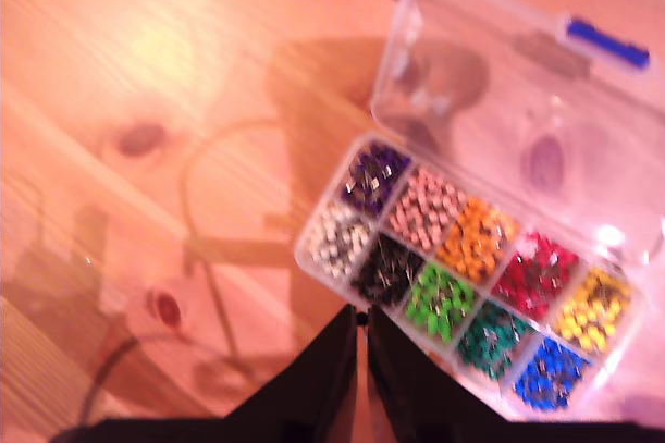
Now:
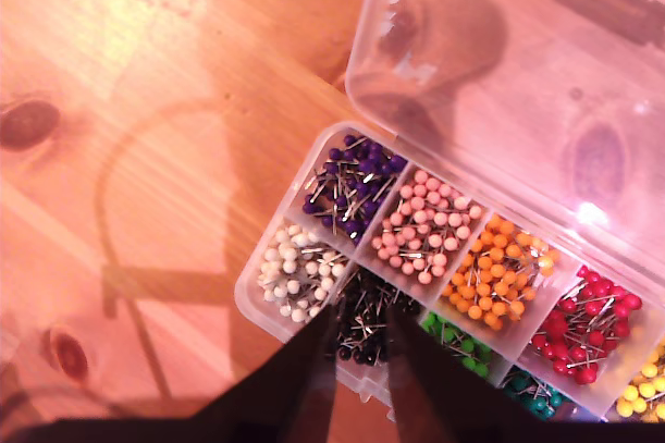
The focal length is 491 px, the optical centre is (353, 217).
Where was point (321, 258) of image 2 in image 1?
[353, 231]
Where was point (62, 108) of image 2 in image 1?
[169, 128]
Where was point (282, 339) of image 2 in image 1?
[328, 288]
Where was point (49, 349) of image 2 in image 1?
[151, 304]
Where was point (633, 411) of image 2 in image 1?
[573, 335]
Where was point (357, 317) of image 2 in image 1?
[379, 273]
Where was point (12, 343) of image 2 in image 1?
[123, 299]
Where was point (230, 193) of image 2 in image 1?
[287, 186]
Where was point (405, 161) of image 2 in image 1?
[412, 161]
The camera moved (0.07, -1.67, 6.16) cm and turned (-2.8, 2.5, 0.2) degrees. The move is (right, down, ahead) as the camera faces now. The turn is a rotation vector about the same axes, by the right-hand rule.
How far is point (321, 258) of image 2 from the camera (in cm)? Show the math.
In image 1: (353, 231)
Lens distortion: small
Corrected for the turn = (353, 231) rotated by (2.8, -2.5, -0.2) degrees = (332, 207)
Disparity in y = 207 - 258 = -51 px
Pixels from centre = 207 - 217 = -10 px
Depth = (focal length × move down - pixels from centre × move ahead) / disparity = (491 × (-1.67) - (-10) × 6.16) / (-51) = (-819.97 - (-61.6)) / (-51) = -758.37 / (-51) = 14.9 cm
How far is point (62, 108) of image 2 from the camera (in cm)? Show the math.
In image 1: (169, 128)
Lens distortion: small
Corrected for the turn = (169, 128) rotated by (2.8, -2.5, -0.2) degrees = (142, 102)
Disparity in x = 142 - 62 = 80 px
Pixels from centre = 142 - 353 = -211 px
Depth = (focal length × move right - pixels from centre × move ahead) / disparity = (491 × 0.07 - (-211) × 6.16) / 80 = (34.37 - (-1299.76)) / 80 = 1334.13 / 80 = 16.7 cm
